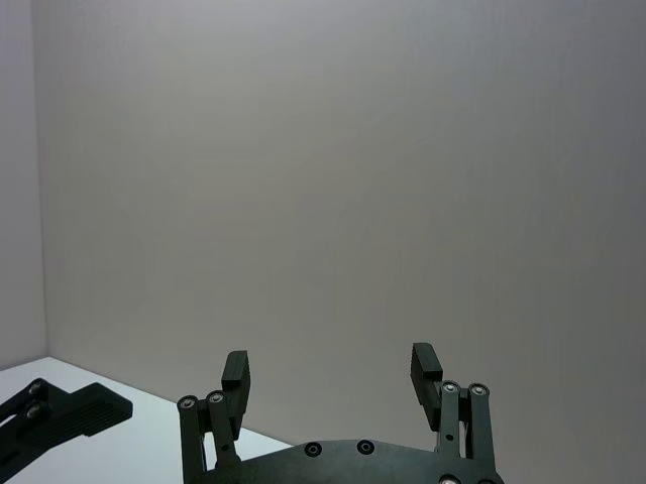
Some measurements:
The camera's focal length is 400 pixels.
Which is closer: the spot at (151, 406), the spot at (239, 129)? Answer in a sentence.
Between the spot at (151, 406) and the spot at (239, 129), the lens is nearest to the spot at (239, 129).
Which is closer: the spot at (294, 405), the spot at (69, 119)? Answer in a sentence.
Between the spot at (294, 405) and the spot at (69, 119), the lens is nearest to the spot at (294, 405).
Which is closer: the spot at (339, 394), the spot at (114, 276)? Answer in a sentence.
Between the spot at (339, 394) and the spot at (114, 276), the lens is nearest to the spot at (339, 394).
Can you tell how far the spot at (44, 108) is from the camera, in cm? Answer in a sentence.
The distance from the camera to the spot at (44, 108) comes out to 68.6 cm.
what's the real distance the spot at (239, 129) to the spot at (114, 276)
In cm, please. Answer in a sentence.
The distance separating the spot at (239, 129) and the spot at (114, 276) is roughly 35.1 cm.
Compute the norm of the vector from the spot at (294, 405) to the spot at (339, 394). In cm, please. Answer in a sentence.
Taking depth into account, the spot at (294, 405) and the spot at (339, 394) are 7.5 cm apart.
